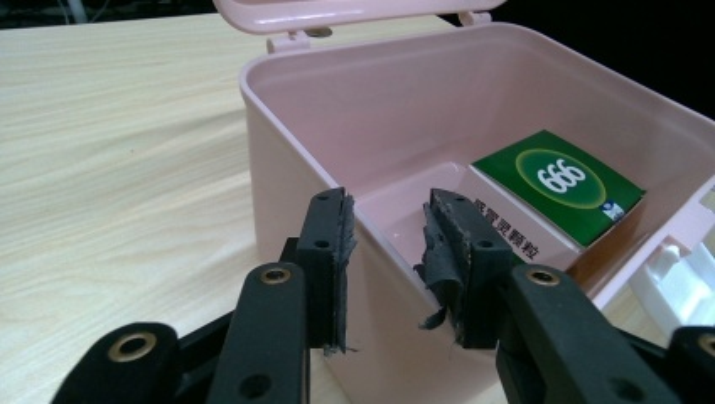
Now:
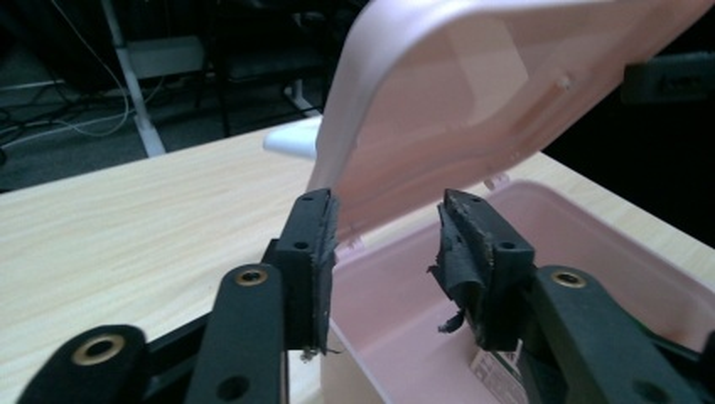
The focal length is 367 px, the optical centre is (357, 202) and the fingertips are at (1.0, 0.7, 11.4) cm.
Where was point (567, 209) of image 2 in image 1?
[552, 53]
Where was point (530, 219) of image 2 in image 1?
[509, 75]
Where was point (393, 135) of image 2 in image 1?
out of view
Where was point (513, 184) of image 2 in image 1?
[492, 26]
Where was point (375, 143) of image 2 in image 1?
out of view
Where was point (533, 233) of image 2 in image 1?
[512, 90]
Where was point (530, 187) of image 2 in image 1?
[510, 33]
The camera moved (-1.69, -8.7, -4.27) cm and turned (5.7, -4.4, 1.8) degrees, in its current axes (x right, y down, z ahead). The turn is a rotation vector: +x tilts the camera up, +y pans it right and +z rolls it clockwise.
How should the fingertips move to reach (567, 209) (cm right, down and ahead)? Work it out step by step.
In image 1: (552, 53)
Lens distortion: small
Without the rotation = (552, 53) rotated by (-5.7, 4.4, -1.8) degrees = (577, 82)
Shift in y = 82 - 209 = -127 px
Pixels from centre = 82 - 202 = -120 px
Depth = (focal length * move down - pixels from centre * move ahead) / shift = (367 * (-8.7) - (-120) * (-4.27)) / (-127) = (-3192.9 - 512.4) / (-127) = -3705.3 / (-127) = 29.2 cm
Right of the camera: about 16.9 cm
Down from the camera: about 0.6 cm
From the fingertips = (right, down, depth) - fingertips = (16.9, 0.6, 29.2) - (1.0, 0.7, 11.4) = (15.9, -0.1, 17.8) cm
Would closing now pinch that exact spot? no
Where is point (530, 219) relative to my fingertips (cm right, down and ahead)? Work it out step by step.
In image 1: (509, 75)
Lens distortion: small
Without the rotation = (509, 75) rotated by (-5.7, 4.4, -1.8) degrees = (534, 106)
Shift in y = 106 - 219 = -113 px
Pixels from centre = 106 - 202 = -96 px
Depth = (focal length * move down - pixels from centre * move ahead) / shift = (367 * (-8.7) - (-96) * (-4.27)) / (-113) = (-3192.9 - 409.92) / (-113) = -3602.82 / (-113) = 31.9 cm
Right of the camera = (x - centre x) * depth / focal length = (530 - 357) * 31.9 / 367 = 15.0 cm
Down from the camera = (y - centre y) * depth / focal length = (219 - 202) * 31.9 / 367 = 1.5 cm
From the fingertips = (right, down, depth) - fingertips = (15.0, 1.5, 31.9) - (1.0, 0.7, 11.4) = (14.0, 0.8, 20.5) cm
Would closing now pinch that exact spot? no
